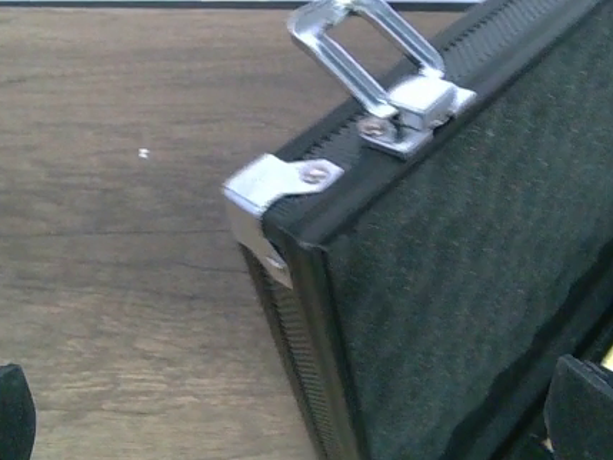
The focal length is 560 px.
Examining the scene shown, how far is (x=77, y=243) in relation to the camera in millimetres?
358

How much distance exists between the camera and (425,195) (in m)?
0.162

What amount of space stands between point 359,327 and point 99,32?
40.2 cm

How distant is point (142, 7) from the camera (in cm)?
47.9

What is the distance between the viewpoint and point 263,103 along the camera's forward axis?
43.0cm

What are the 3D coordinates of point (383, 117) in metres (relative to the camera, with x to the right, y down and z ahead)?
(0.017, -0.024, 0.120)

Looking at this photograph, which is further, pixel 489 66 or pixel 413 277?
pixel 413 277

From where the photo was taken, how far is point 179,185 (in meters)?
0.387

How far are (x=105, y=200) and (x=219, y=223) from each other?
80 millimetres

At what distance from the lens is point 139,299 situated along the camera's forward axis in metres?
0.342

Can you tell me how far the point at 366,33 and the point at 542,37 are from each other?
1.166ft

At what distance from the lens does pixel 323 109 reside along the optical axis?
43.0 centimetres

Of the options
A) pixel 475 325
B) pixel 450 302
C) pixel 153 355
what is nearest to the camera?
pixel 450 302

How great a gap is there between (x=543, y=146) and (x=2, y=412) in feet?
0.634

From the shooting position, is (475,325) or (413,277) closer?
(413,277)

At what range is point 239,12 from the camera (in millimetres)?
482

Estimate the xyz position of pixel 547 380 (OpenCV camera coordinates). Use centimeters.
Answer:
(12.3, 7.6, 29.2)

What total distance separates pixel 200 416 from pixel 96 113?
239 mm

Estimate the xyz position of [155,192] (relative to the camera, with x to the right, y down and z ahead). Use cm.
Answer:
(-10.5, -2.6, 38.2)

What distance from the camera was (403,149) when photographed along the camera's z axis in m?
0.119

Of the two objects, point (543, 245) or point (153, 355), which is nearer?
point (543, 245)

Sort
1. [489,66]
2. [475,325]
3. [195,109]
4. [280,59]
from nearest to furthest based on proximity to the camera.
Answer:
1. [489,66]
2. [475,325]
3. [195,109]
4. [280,59]
